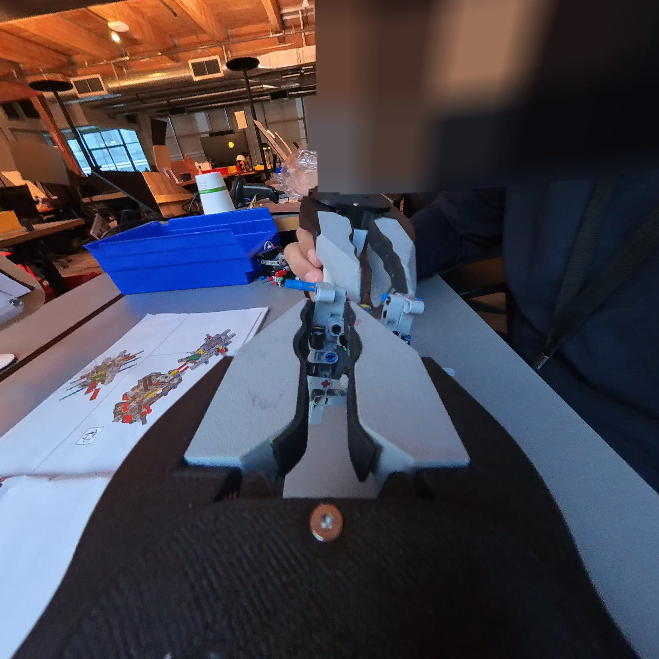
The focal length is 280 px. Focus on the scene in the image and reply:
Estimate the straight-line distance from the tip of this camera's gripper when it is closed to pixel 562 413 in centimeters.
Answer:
19.5

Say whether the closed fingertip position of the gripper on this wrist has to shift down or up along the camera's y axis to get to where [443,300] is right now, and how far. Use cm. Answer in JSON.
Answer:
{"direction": "up", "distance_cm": 2.4}

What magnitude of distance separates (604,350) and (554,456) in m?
0.100

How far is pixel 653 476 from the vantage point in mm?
203

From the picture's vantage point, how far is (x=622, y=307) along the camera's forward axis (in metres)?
0.200

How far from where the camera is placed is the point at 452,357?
27.0cm

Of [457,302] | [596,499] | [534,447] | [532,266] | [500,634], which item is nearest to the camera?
[500,634]

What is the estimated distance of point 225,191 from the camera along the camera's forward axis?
71.3 cm

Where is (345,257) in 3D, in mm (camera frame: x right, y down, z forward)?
(10, -46, 176)

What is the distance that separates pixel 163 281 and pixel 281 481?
48.1cm

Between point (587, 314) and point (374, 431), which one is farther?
point (587, 314)

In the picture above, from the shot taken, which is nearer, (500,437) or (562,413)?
(500,437)

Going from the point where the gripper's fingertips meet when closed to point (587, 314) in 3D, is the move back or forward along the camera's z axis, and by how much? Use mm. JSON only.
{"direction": "forward", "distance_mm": 65}

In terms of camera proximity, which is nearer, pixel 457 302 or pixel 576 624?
pixel 576 624

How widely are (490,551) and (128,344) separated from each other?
1.426 feet

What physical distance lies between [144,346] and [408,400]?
15.01 inches

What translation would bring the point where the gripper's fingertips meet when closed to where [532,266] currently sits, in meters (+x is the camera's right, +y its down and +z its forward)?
(0.200, -0.047, 0.119)

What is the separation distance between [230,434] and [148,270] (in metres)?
0.554

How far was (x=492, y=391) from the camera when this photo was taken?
0.229 meters

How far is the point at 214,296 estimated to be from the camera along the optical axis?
0.484m

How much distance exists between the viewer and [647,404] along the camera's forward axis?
0.638 feet

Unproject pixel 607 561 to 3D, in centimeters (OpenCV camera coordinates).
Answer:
(13.3, 11.1, 13.3)

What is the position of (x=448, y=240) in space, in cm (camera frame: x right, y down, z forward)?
(17.5, -13.0, 40.6)

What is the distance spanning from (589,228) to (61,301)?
2.692ft

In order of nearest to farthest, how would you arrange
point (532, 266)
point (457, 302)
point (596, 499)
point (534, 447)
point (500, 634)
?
point (500, 634) → point (596, 499) → point (534, 447) → point (532, 266) → point (457, 302)

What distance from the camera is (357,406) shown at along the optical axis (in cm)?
7.7

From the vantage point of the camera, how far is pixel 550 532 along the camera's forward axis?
0.052 m
